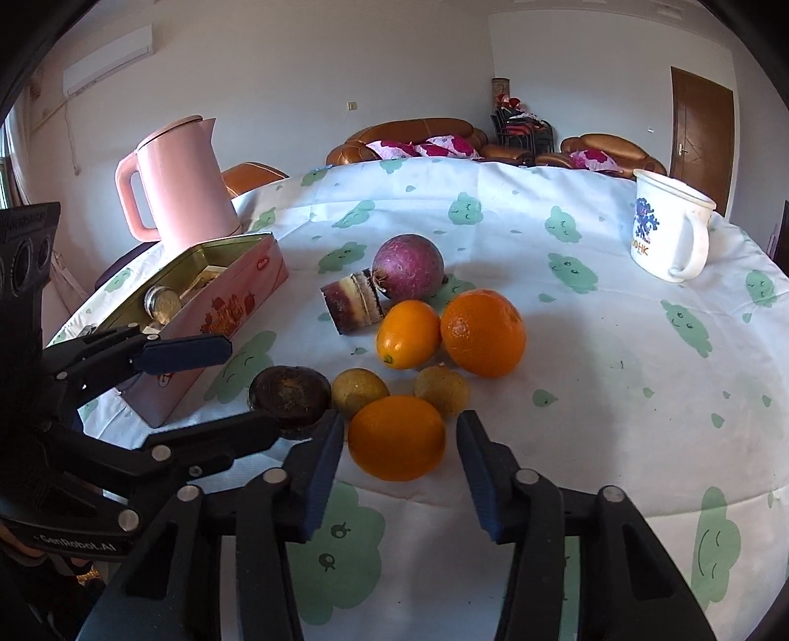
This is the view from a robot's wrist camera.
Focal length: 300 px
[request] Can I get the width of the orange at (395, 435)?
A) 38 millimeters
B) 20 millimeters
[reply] A
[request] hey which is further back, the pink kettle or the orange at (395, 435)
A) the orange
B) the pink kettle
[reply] B
